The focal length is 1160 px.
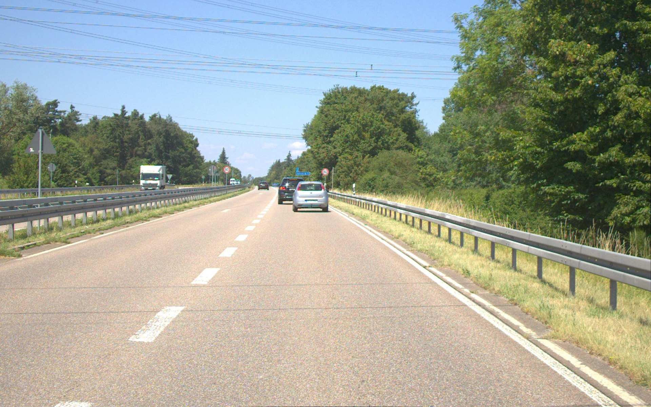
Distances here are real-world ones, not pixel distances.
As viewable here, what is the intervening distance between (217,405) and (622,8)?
20.0 meters

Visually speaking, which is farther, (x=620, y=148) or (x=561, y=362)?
(x=620, y=148)

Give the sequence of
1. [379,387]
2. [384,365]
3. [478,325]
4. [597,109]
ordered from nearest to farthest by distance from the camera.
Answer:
[379,387] < [384,365] < [478,325] < [597,109]

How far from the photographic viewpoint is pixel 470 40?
3556cm

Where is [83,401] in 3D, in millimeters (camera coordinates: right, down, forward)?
(-1678, 1404, 8130)

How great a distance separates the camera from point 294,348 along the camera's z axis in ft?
34.3

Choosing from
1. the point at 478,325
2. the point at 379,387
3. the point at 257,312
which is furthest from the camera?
the point at 257,312

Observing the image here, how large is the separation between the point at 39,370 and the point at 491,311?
19.5ft

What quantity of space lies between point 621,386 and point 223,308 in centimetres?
604

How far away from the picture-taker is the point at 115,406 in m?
7.86

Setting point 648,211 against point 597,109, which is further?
point 597,109

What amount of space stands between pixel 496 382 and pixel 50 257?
14674 mm

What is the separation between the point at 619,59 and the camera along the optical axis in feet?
81.6

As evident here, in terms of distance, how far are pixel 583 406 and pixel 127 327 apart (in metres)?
5.54

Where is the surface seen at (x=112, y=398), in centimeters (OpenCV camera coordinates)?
(-148, 139, 815)

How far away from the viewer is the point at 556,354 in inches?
401

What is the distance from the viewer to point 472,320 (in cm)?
1257

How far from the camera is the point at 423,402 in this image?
8001 mm

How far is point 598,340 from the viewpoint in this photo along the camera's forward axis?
10653 millimetres

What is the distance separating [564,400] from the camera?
8064mm

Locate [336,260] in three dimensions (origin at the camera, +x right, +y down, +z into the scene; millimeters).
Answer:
(255, 1136, 21699)

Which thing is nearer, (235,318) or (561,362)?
(561,362)

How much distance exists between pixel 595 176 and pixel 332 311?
15389mm
